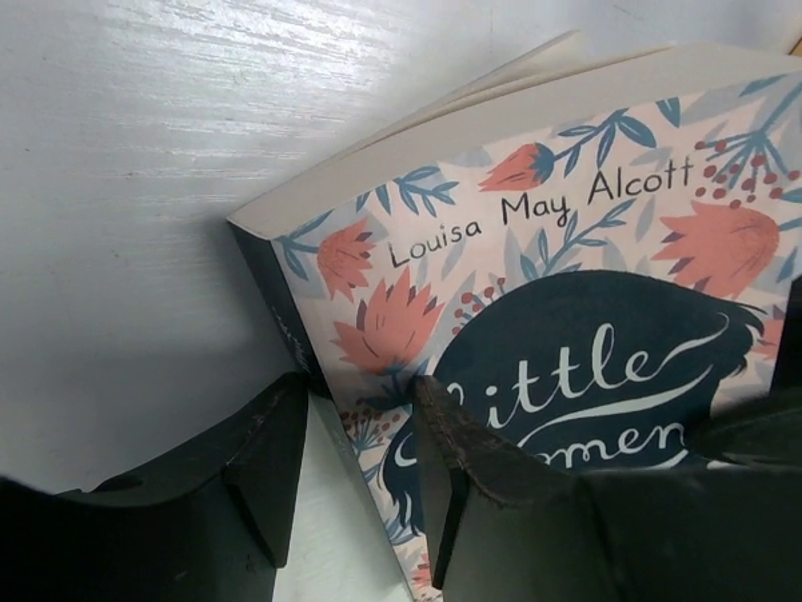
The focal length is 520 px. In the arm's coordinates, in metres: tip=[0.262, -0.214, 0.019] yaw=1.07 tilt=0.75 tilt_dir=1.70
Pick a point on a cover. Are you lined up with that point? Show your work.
Cover: at (577, 267)
Spot straight below the gripper: (358, 384)
Error right in the picture ~ 0.057 m
Error up in the picture ~ 0.030 m
Picture right, in the arm's axes = (cos(yaw), sin(yaw)) = (cos(1.07), sin(1.07)) = (0.480, 0.877)
Picture up, in the arm's axes = (-sin(yaw), cos(yaw)) = (-0.877, 0.480)
Move = error right * picture right + error up * picture up = 0.057 * (0.480, 0.877) + 0.030 * (-0.877, 0.480) = (0.001, 0.064) m
New position = tip + move = (0.262, -0.214) + (0.001, 0.064) = (0.263, -0.150) m
Distance to move = sqrt(0.001**2 + 0.064**2) = 0.064 m
Lined up (within 0.02 m)? 0.064 >= 0.02, so no
